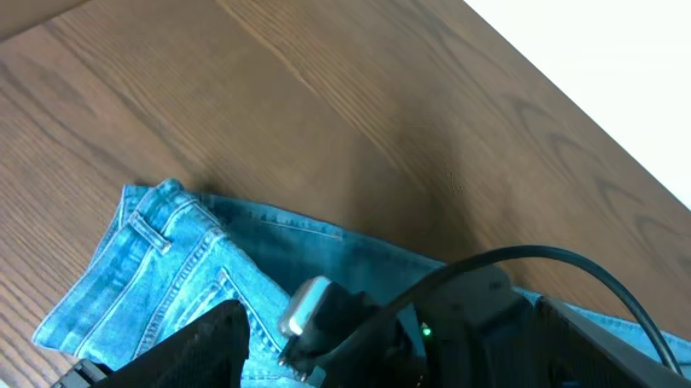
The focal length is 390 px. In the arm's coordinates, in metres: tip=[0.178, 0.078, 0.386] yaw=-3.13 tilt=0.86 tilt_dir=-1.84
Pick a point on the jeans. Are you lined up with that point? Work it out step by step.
Jeans: at (197, 250)
Spot straight below the gripper: (303, 323)
Offset right in the image ≈ -0.089 m
Offset up in the image ≈ 0.066 m
Image right, in the arm's axes = (cos(yaw), sin(yaw)) = (cos(-3.13), sin(-3.13)) = (-1.000, -0.012)
Image up, in the arm's axes = (-sin(yaw), cos(yaw)) = (0.012, -1.000)
Move = offset right × image right + offset up × image up = -0.089 × (-1.000, -0.012) + 0.066 × (0.012, -1.000) = (0.090, -0.065) m
New position = tip + move = (0.178, 0.078) + (0.090, -0.065) = (0.268, 0.013) m
Length of the move = √(0.090² + (-0.065)²) = 0.111 m
Lined up (within 0.02 m)? 0.111 ≥ 0.02, so no
